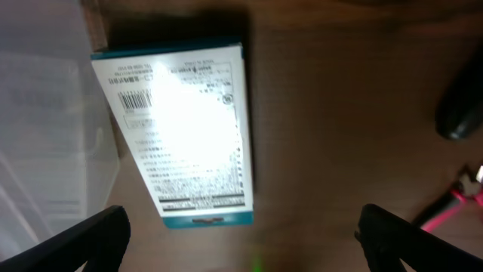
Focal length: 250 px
<question>how far do the fingers have to go forward to get to the box near <173, 85>
a: 9 cm
b: 6 cm</question>
<answer>b</answer>
<question>Tell me the horizontal and vertical moves to align the end effector with the box near <173, 85>.
a: 3 cm to the right / 4 cm down
b: 3 cm to the left / 4 cm down
c: 3 cm to the left / 4 cm up
d: 3 cm to the right / 4 cm up</question>
<answer>c</answer>
